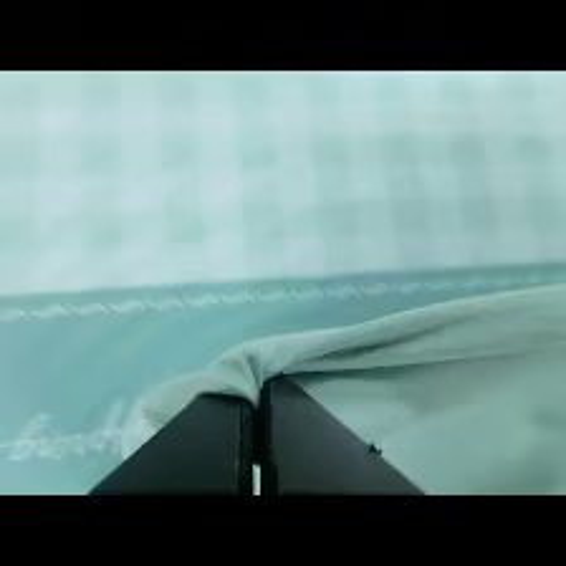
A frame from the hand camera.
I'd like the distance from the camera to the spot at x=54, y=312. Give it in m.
0.546 m, roughly.
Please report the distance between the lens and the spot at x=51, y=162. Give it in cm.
Around 57.4 cm.
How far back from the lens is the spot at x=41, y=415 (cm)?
About 52.7 cm from the camera.
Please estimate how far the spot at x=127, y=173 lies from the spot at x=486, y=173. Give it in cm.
Approximately 36.8 cm.
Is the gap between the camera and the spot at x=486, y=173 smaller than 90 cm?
yep
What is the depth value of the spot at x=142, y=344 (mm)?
549 mm, roughly.
